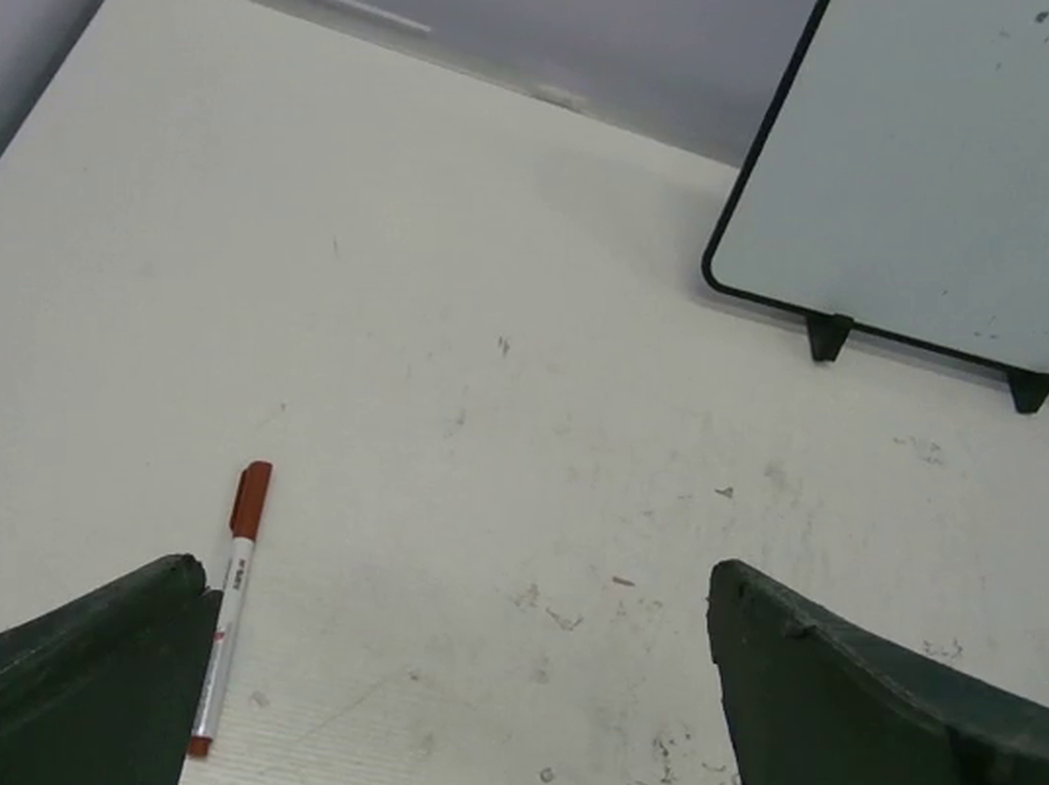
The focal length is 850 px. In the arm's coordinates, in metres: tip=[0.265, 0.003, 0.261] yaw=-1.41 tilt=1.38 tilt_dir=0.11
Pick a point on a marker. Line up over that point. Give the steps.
Marker: at (254, 479)
Going straight down, the gripper lands at: (324, 782)
Offset right in the image ≈ -0.049 m
Offset up in the image ≈ 0.140 m
Image right, in the arm's axes = (cos(yaw), sin(yaw)) = (cos(-1.41), sin(-1.41)) = (0.160, -0.987)
Image up, in the arm's axes = (-sin(yaw), cos(yaw)) = (0.987, 0.160)
Move = offset right × image right + offset up × image up = -0.049 × (0.160, -0.987) + 0.140 × (0.987, 0.160) = (0.130, 0.071) m
Target = tip + move = (0.265, 0.003) + (0.130, 0.071) = (0.395, 0.074) m
Length of the move = √(0.130² + 0.071²) = 0.148 m
Lined up before the move (within 0.02 m)? 0.148 ≥ 0.02, so no
